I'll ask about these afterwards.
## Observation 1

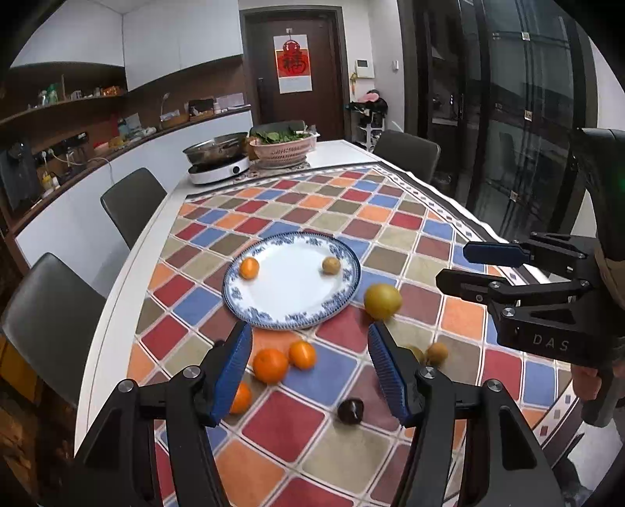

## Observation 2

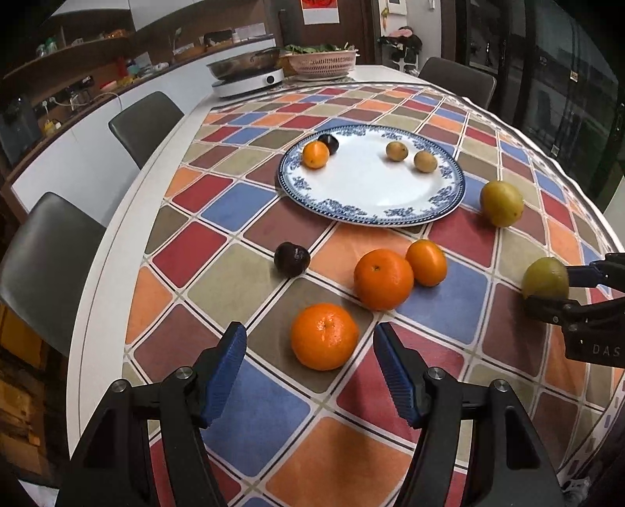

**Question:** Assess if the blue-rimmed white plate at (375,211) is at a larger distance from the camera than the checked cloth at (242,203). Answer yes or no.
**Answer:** no

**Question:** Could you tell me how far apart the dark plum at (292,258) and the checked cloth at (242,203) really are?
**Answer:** 118 millimetres

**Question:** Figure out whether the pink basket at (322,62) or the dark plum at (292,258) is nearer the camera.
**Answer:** the dark plum

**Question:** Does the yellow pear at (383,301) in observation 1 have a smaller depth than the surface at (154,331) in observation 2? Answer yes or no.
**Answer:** no

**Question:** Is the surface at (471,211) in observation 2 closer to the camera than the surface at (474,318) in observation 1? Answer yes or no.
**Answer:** yes

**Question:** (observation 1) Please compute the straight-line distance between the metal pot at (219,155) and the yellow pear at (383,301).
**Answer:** 754 millimetres

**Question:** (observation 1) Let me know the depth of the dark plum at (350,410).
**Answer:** 199 millimetres

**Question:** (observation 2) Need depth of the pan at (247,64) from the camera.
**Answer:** 520 millimetres

